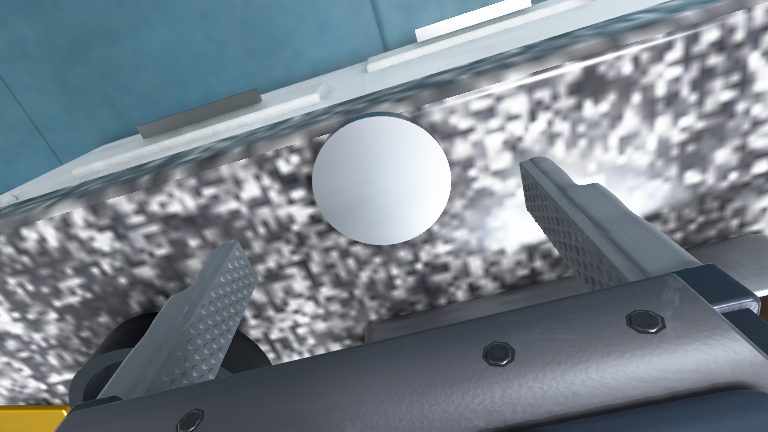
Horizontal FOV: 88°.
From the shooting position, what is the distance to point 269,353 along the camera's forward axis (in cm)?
26.8

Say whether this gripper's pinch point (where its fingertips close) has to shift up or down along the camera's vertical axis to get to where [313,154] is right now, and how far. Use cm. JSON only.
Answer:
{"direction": "up", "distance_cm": 3.5}

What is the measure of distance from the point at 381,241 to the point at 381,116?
0.222 ft

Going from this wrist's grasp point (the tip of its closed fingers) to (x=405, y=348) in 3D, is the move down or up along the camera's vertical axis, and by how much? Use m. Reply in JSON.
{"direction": "down", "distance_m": 0.018}

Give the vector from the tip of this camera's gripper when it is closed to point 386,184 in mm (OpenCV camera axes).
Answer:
(3, -19, 46)

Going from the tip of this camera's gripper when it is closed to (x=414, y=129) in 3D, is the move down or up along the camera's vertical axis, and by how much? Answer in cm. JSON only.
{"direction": "up", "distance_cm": 4.4}

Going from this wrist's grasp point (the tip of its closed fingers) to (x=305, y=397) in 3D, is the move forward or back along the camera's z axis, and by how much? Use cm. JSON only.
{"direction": "back", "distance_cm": 9.4}

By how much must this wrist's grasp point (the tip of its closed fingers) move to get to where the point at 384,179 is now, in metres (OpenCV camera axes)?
(0.002, -0.022, 0.045)

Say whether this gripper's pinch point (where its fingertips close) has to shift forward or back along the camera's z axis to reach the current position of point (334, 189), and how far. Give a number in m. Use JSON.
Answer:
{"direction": "forward", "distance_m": 0.047}

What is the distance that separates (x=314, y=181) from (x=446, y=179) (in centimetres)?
6.6

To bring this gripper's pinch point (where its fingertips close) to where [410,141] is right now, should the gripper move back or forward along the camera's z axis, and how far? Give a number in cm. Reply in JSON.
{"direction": "forward", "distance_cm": 3.6}

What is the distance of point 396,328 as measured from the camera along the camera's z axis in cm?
24.0

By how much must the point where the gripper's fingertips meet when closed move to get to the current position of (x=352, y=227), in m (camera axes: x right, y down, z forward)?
(-0.015, 0.003, 0.057)

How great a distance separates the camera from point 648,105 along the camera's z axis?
195 millimetres

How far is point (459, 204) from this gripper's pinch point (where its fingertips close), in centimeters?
7.6

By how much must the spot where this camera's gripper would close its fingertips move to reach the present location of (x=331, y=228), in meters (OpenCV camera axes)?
(-0.028, 0.004, 0.069)

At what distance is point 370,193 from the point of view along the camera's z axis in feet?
0.670

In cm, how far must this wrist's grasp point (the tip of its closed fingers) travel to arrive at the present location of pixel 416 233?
6.2

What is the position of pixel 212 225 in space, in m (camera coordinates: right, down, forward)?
(-0.096, 0.005, 0.223)

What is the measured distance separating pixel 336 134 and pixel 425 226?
0.067 metres
